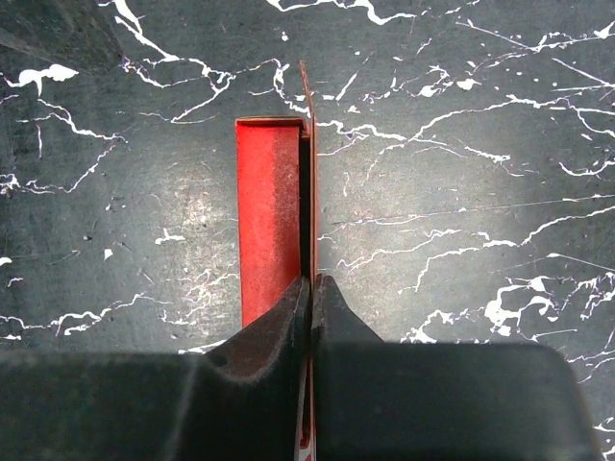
[request] I'd like the distance from the camera to the spot at [205, 57].
1: 37.0 centimeters 2: 22.2 centimeters
[reply] 2
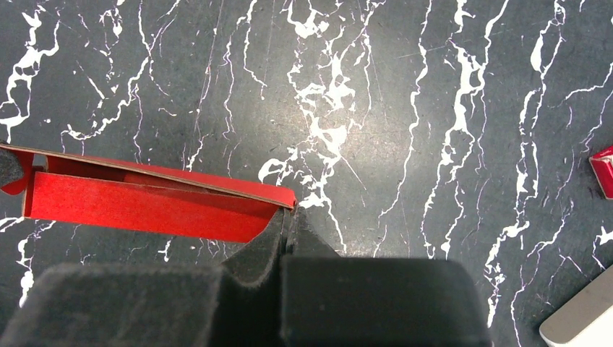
[request] I'd like the distance from the camera to the spot at [584, 189].
1: 25.1 centimeters 2: 12.2 centimeters 3: 17.5 centimeters
[reply] 1
